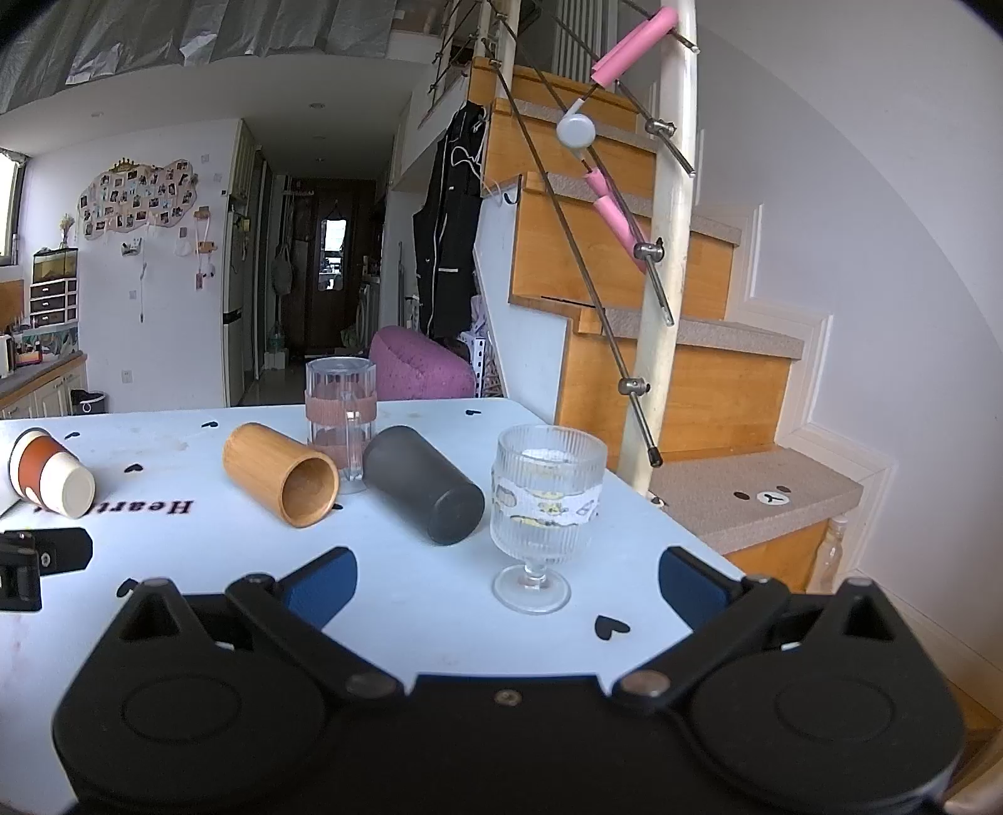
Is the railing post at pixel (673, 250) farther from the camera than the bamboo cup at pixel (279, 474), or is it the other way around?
The railing post is farther.
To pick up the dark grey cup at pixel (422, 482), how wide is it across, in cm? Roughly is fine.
About 6cm across.
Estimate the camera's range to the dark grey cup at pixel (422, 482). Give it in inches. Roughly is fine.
I'd say 15in.
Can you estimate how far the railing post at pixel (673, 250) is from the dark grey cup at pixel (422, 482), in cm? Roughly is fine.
About 39cm, straight-line.
